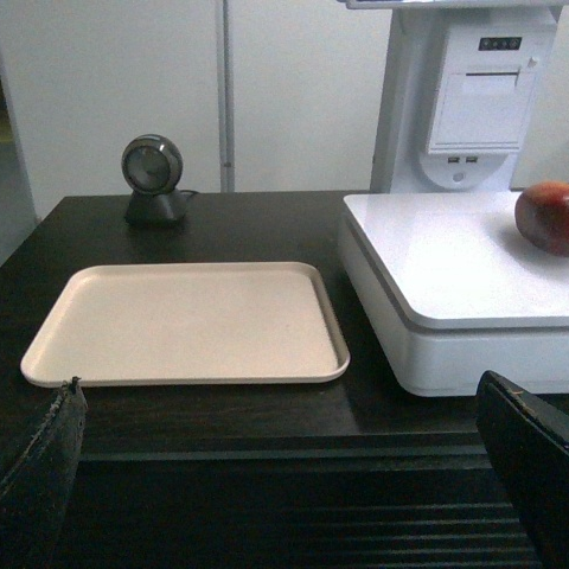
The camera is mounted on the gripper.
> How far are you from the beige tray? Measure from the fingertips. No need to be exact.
0.41 metres
